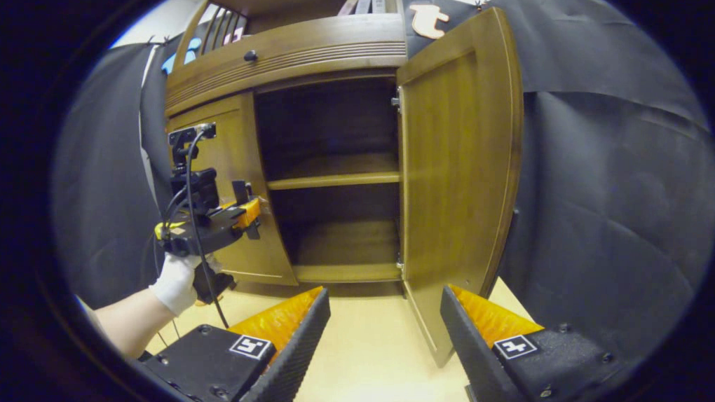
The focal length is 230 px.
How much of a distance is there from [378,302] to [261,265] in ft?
1.087

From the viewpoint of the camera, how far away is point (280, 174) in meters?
0.491

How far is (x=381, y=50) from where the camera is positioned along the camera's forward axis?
0.304m

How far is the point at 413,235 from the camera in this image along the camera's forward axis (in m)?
0.375

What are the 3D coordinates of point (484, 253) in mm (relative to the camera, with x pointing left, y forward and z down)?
(-92, 141, 44)

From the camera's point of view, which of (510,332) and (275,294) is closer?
(510,332)

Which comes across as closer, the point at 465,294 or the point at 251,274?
the point at 465,294

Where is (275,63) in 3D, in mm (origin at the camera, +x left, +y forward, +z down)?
(163, 319, -288)

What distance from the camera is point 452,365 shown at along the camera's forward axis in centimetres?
31.2

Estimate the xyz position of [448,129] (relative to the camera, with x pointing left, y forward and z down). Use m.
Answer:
(-0.082, 0.183, -0.075)

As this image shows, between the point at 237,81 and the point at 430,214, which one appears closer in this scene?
the point at 430,214

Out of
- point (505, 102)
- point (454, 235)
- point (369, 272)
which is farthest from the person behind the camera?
point (369, 272)

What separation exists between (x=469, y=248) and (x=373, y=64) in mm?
354

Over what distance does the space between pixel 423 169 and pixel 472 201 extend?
0.133 metres

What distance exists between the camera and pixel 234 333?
2.92 inches

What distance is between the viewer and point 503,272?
927mm

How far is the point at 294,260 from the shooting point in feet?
2.006

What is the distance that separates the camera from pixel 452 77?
15.0 cm

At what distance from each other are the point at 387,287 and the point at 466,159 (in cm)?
54.6

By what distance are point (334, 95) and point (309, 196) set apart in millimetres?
415

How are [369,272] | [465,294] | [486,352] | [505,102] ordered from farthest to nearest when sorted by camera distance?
1. [369,272]
2. [465,294]
3. [505,102]
4. [486,352]

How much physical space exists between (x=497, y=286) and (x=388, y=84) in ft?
2.213

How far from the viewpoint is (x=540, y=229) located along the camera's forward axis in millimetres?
652
